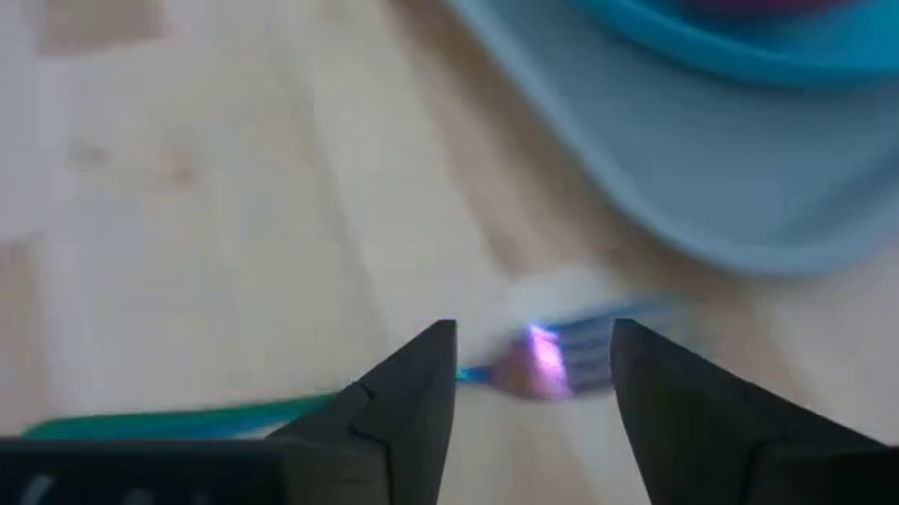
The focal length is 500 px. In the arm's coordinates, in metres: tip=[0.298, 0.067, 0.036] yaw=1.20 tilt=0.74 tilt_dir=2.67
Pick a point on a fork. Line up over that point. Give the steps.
Fork: pixel (552, 364)
Where the gripper would land: (503, 373)
Error right in the picture ≈ 0.016 m
Error up in the picture ≈ 0.003 m
Picture right, in the arm's axes = (cos(yaw), sin(yaw)) = (cos(1.20), sin(1.20)) = (0.362, 0.932)
Picture up, in the arm's axes = (-sin(yaw), cos(yaw)) = (-0.932, 0.362)
Move = error right × picture right + error up × picture up = 0.016 × (0.362, 0.932) + 0.003 × (-0.932, 0.362) = (0.003, 0.016) m
Target = tip + move = (0.298, 0.067) + (0.003, 0.016) = (0.301, 0.083) m
Distance to move = √(0.003² + 0.016²) = 0.016 m
Lined up before moving (within 0.02 m)? 0.016 < 0.02, so yes
